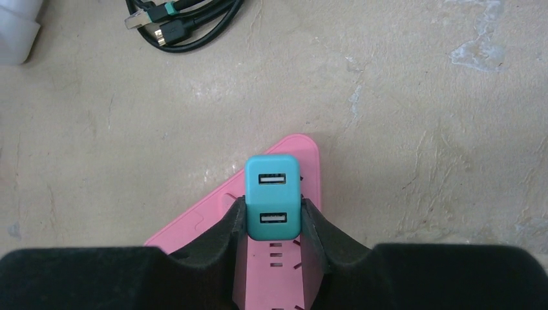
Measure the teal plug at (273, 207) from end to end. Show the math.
True size: about 4.0 cm
Opposite edges: (273, 154), (273, 240)
Apparent size = 240 - 154 = 86 px
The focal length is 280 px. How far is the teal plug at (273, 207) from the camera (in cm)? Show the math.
Distance from the camera = focal length * true size / apparent size = 280 * 4.0 / 86 = 13.0 cm
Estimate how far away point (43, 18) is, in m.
0.254
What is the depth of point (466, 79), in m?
0.179
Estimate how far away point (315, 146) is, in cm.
16.9
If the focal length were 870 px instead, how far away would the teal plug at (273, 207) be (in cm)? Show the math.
Distance from the camera = focal length * true size / apparent size = 870 * 4.0 / 86 = 40.5 cm
